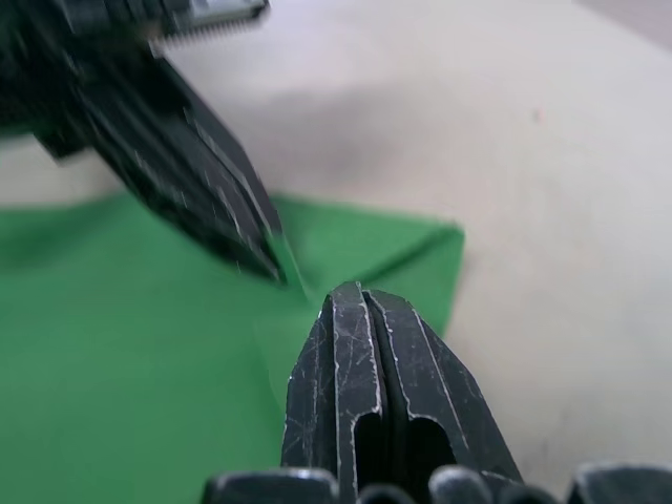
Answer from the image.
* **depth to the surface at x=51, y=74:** 0.108 m
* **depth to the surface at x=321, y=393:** 0.061 m
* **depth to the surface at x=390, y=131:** 0.184 m
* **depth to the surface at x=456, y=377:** 0.066 m
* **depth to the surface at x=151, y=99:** 0.116 m
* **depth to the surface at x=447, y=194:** 0.160 m
